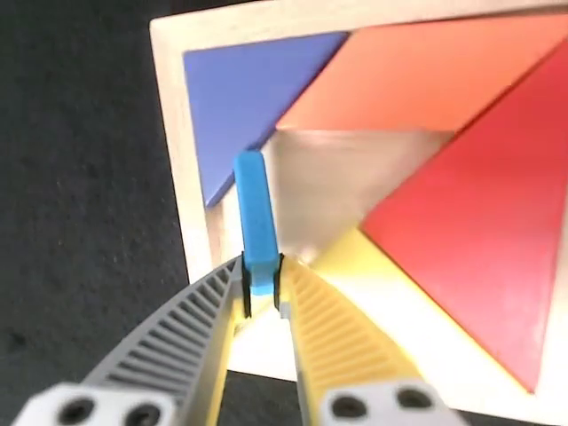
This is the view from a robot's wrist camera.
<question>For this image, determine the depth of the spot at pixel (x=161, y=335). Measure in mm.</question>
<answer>91 mm.</answer>
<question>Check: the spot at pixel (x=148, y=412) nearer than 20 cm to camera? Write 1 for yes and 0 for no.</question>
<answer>1</answer>
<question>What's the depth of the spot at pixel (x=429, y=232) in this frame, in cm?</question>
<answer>11.1 cm.</answer>
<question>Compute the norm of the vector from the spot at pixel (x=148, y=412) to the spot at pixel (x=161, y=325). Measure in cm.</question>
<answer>2.7 cm.</answer>
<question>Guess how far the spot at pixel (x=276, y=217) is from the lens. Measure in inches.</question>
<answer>5.2 in.</answer>
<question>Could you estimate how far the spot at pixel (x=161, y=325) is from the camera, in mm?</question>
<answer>96 mm.</answer>
